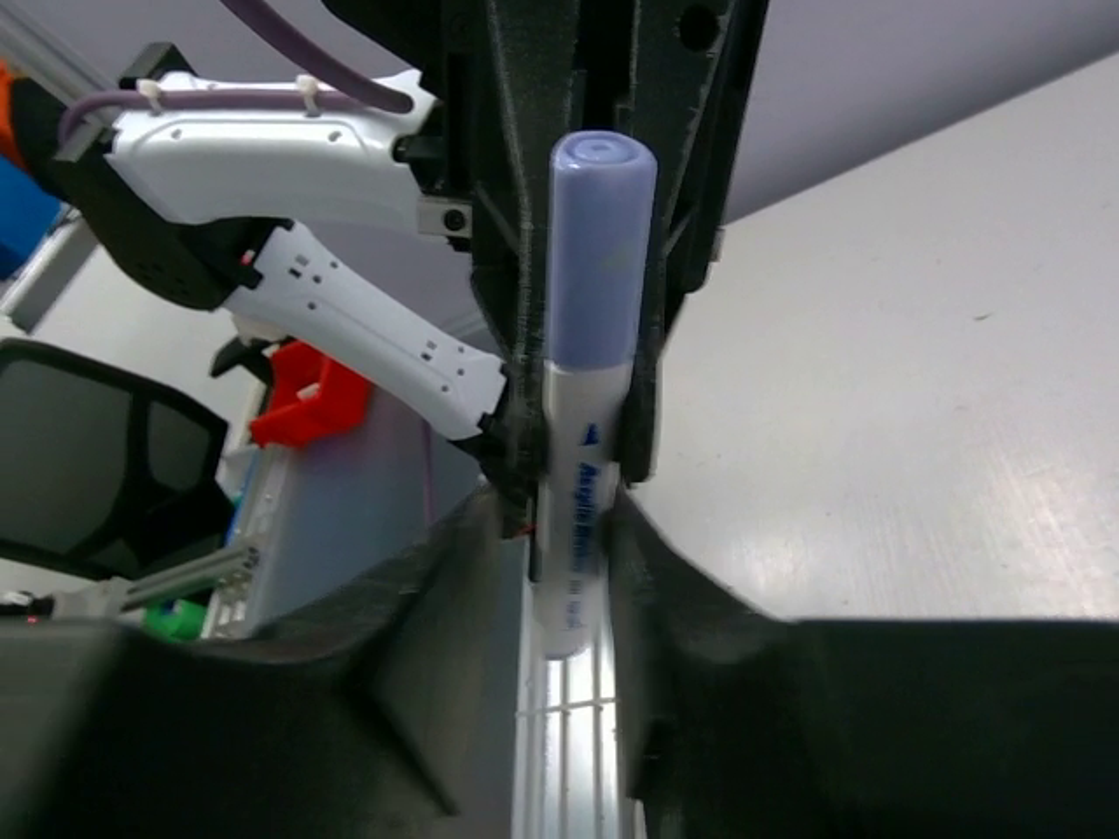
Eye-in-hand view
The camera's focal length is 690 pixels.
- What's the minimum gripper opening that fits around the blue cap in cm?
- 1.2 cm
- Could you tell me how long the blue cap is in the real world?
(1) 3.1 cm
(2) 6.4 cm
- 1
